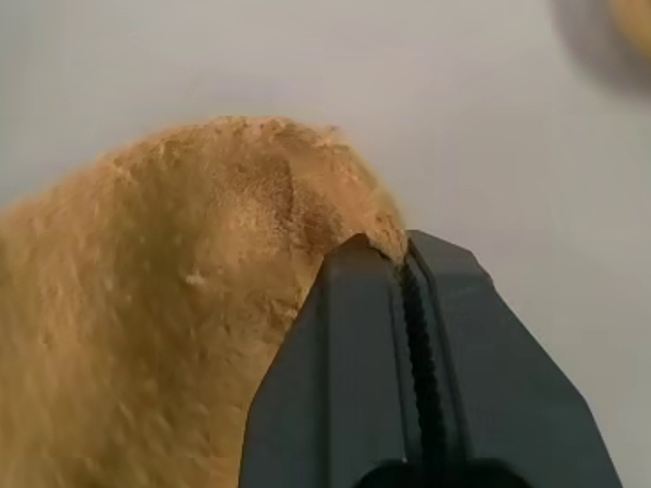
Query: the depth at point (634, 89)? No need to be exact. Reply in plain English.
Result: Depth: 7 inches.
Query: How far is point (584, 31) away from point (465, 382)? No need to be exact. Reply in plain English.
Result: They're about 5 inches apart.
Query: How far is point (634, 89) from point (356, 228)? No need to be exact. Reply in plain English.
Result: About 4 inches apart.
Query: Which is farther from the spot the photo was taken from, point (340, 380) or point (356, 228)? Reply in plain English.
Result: Point (356, 228) sits farther back.
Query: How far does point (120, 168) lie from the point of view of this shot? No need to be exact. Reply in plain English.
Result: Roughly 4 inches from the viewpoint.
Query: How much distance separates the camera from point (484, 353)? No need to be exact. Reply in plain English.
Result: 3 inches.
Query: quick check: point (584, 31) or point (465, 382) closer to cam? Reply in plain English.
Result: point (465, 382)
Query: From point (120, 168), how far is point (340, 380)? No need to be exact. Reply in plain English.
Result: ~2 inches
